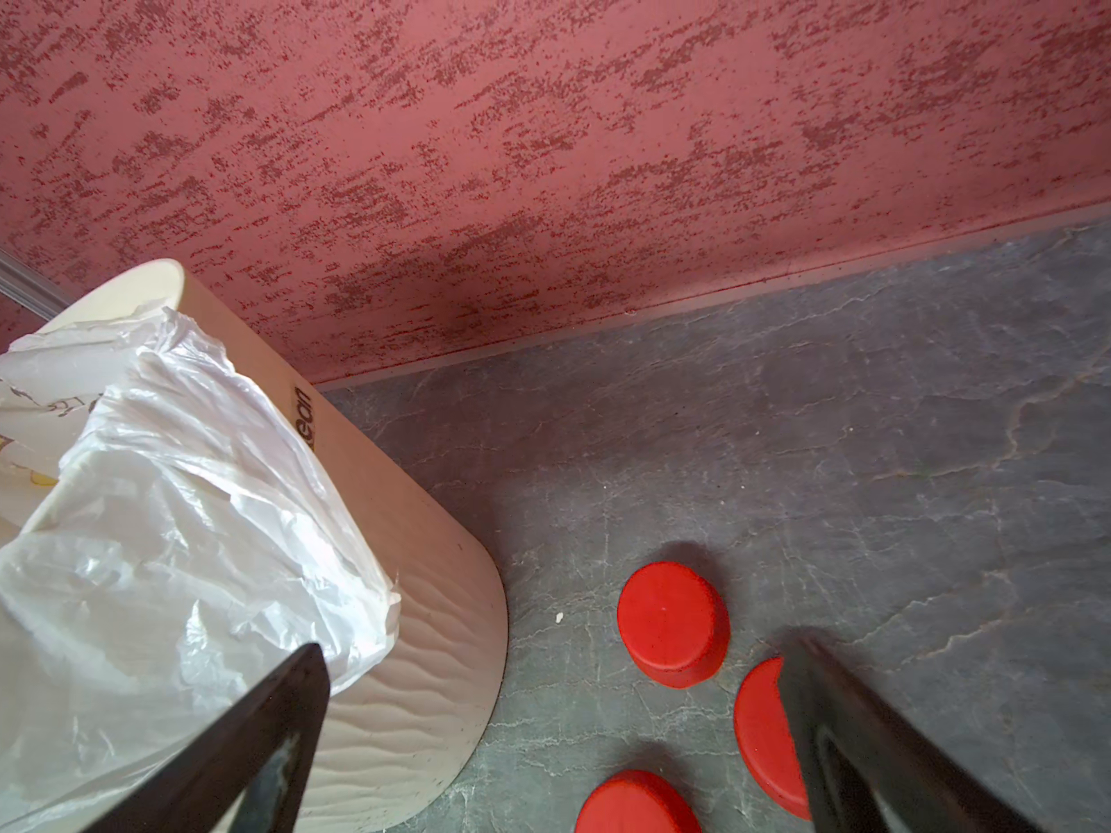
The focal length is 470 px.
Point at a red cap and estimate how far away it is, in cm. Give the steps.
Pixel: (671, 605)
Edges: (625, 645), (722, 602)
Apparent span = √((722 - 625)² + (645 - 602)²) = 106 px
Real span ≈ 6.7 cm
Depth = focal length × real span / apparent span = 470 × 6.7 / 106 = 29.7 cm
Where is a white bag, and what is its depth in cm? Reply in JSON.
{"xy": [189, 557], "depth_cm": 14.9}
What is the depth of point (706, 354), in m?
0.434
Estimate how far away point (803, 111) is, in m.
0.349
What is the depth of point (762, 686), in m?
0.260
